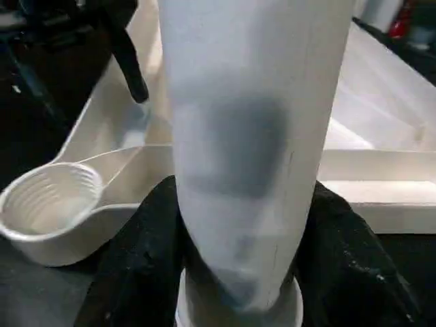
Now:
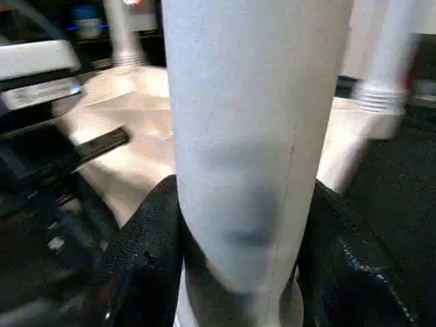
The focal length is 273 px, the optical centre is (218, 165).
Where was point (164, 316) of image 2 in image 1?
on the gripper
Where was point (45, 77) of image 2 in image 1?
out of view
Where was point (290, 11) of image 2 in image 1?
out of view
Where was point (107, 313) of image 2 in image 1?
on the gripper
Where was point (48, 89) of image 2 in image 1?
out of view
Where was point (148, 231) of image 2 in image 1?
on the gripper
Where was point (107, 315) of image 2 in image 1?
on the gripper
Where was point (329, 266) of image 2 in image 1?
on the gripper
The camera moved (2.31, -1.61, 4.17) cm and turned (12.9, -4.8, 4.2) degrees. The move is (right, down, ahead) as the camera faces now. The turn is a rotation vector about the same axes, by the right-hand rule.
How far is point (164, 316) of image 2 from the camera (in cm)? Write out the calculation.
Same point in image 1: it moves with the camera, so can't triangulate
Depth ≈ 7.2 cm
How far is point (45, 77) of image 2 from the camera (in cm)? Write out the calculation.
Same point in image 1: out of view, so can't triangulate
Depth ≈ 15.2 cm
